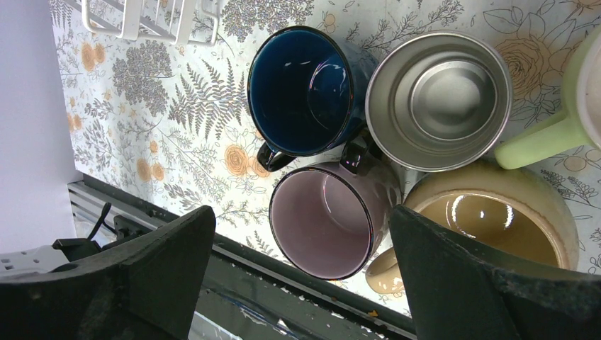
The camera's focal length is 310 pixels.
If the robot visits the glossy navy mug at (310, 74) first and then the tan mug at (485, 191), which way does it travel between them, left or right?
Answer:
Right
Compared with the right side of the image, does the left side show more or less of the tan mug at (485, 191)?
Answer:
Less
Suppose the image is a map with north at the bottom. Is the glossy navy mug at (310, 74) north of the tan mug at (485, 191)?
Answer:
No
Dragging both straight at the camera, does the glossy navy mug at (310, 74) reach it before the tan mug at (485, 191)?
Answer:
No
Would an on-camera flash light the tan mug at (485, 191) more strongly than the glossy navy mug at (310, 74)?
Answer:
Yes
